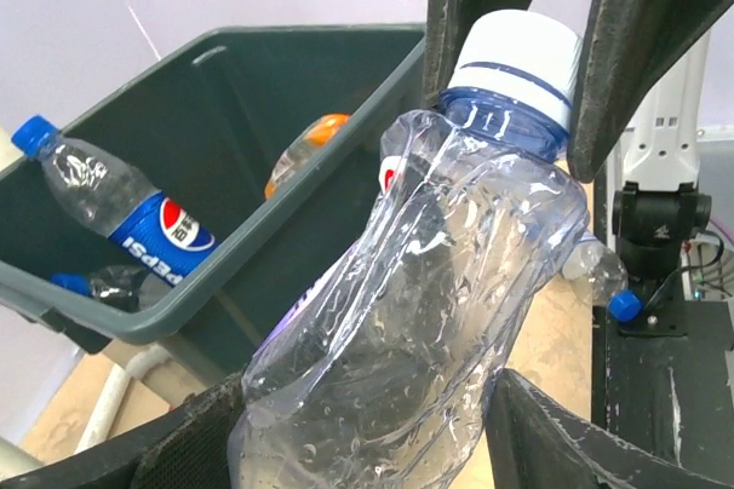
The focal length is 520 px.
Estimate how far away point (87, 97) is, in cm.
79.3
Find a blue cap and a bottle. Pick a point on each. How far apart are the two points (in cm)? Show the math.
Blue cap: pixel (35, 132), depth ≈ 38.8 cm
Bottle: pixel (103, 190), depth ≈ 40.4 cm
Difference across the image ≈ 5.9 cm
Depth difference = 40.4 - 38.8 = 1.6 cm
Distance = sqrt(difference across the image^2 + depth difference^2) = sqrt(5.9^2 + 1.6^2) = 6.1 cm
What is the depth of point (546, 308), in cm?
62.4
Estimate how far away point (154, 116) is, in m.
0.484
